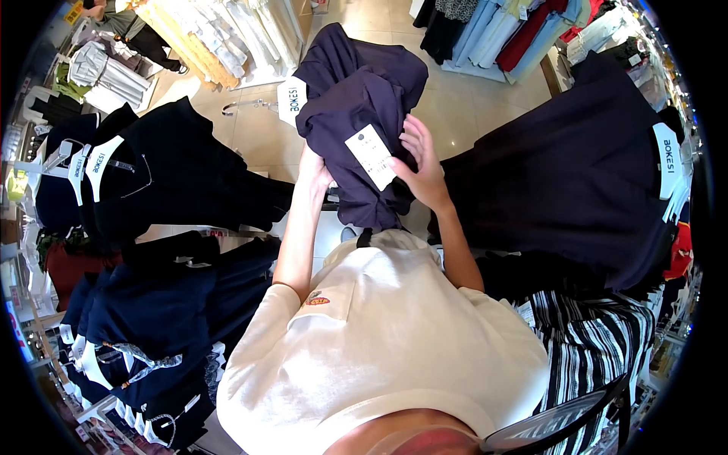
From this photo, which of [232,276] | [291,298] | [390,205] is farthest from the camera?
[232,276]

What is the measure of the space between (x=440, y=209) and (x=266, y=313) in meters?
0.303

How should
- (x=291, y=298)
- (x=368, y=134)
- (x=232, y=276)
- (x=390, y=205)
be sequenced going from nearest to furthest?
(x=368, y=134)
(x=291, y=298)
(x=390, y=205)
(x=232, y=276)

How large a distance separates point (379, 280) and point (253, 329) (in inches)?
8.07

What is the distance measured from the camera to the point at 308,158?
34.9cm

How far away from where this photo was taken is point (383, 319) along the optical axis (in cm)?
26.9

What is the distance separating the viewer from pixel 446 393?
149 mm

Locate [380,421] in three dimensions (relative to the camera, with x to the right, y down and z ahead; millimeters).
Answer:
(24, 176, 138)

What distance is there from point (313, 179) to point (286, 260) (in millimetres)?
146

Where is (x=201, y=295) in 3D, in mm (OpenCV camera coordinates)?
(-476, 258, 588)

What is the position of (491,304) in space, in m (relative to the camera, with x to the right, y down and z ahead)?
(0.213, 0.138, 0.290)

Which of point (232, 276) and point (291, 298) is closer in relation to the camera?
point (291, 298)

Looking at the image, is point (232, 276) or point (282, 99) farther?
point (232, 276)

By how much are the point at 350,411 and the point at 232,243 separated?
1.557 meters

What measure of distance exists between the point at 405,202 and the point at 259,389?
429mm

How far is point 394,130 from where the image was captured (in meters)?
0.351

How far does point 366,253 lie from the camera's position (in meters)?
0.420

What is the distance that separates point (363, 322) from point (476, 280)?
0.789ft

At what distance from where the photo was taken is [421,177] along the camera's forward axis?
32.9cm

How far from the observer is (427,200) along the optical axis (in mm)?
338

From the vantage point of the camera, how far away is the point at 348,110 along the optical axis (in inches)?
11.64

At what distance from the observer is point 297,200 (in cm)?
37.5
